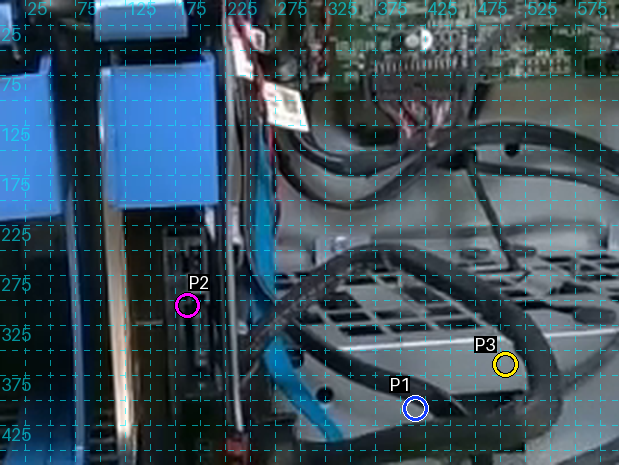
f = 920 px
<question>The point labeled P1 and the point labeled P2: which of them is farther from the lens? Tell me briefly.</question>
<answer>The point labeled P1 is more distant.</answer>
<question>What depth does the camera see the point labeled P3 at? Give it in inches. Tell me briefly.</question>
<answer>I'd estimate 9.8 inches.</answer>
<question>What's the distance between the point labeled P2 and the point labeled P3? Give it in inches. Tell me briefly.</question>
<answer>Looks like 4.2 inches.</answer>
